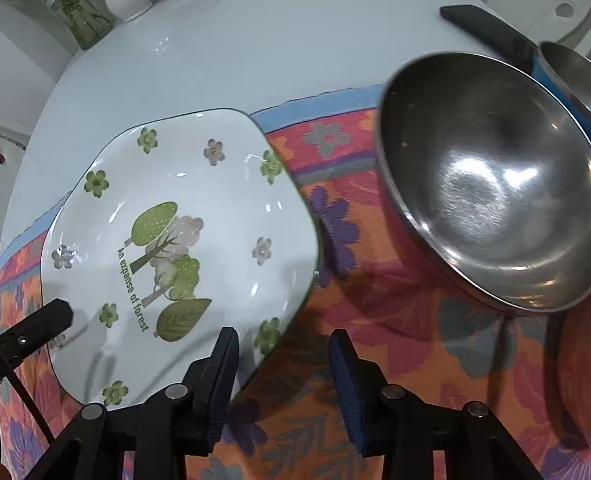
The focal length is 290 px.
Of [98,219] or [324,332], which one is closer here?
[324,332]

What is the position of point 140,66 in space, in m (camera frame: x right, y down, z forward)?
(-0.196, -0.234, 0.289)

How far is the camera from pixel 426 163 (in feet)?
0.39

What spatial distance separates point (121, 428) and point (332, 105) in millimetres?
211

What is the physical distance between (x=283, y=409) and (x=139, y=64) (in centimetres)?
41.4

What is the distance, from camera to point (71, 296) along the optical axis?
150 millimetres

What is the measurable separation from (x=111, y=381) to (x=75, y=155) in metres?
0.26

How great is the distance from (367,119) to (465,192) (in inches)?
3.33

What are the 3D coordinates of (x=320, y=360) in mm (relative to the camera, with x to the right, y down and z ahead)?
(13, 58, 132)

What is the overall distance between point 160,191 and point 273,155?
88 millimetres

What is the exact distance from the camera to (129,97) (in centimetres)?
26.2

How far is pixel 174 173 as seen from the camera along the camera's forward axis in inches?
6.98

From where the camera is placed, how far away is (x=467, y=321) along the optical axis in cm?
12.4

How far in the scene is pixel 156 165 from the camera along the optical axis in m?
0.18

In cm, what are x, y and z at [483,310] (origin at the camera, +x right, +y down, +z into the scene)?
(9.8, 3.4, 12.4)

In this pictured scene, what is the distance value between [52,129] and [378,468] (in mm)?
549

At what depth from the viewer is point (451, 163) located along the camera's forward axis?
0.403 ft

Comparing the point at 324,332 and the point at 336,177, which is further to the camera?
the point at 336,177

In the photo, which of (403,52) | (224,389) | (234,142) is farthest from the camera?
(403,52)

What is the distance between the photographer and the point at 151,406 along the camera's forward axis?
0.06 metres

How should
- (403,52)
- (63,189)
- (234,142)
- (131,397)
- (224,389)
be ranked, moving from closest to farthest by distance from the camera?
(224,389) → (131,397) → (234,142) → (403,52) → (63,189)

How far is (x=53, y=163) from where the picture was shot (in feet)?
0.86

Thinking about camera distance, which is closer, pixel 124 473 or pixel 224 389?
pixel 224 389
